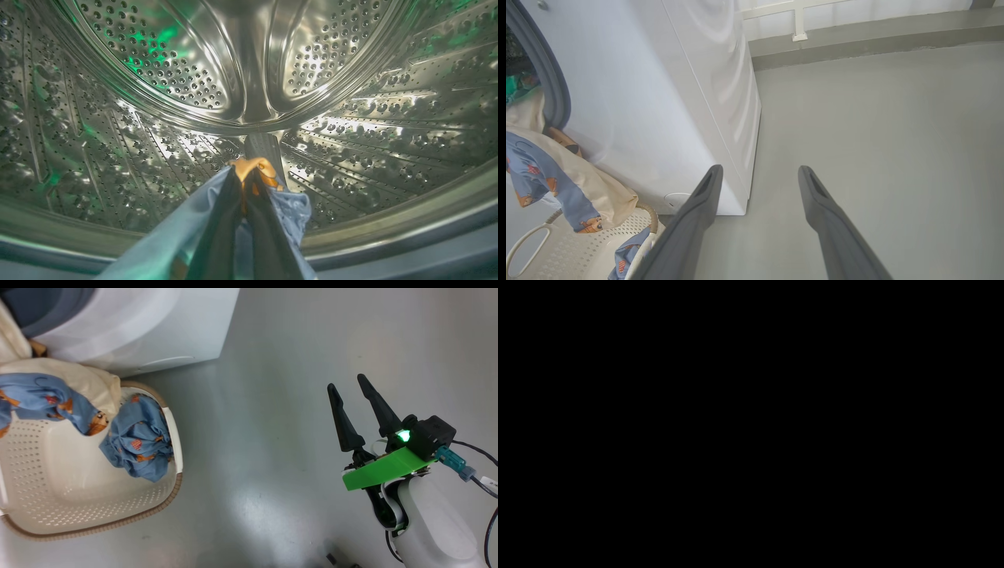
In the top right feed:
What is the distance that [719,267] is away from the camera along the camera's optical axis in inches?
15.72

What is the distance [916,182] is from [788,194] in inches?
11.67

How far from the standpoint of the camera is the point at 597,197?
310 millimetres

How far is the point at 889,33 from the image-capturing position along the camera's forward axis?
0.82 meters

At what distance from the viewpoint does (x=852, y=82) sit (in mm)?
743

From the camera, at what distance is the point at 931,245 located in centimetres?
34.5

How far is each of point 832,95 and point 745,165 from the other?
0.47 metres

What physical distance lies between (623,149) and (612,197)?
0.10 m

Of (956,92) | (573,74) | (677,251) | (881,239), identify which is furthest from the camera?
(956,92)

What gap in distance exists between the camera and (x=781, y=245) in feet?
1.33

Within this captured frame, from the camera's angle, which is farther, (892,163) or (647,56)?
(892,163)

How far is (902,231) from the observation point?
1.220 feet

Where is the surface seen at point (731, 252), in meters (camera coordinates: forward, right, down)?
(0.416, -0.050, 0.212)

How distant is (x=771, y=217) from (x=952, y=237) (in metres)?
0.35

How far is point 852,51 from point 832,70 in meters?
0.14

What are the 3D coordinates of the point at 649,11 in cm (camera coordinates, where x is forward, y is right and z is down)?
(16.8, -9.4, -13.0)

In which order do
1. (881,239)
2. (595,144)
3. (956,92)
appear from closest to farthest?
(595,144)
(881,239)
(956,92)

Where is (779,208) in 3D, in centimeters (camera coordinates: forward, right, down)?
(45.8, 6.0, 12.9)

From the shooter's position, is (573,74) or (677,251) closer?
(677,251)

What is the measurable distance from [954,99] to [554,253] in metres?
1.15

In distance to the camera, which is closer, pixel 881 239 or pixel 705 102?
pixel 705 102

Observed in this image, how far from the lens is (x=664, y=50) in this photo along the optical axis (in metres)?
0.19

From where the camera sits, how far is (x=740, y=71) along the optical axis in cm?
46.2
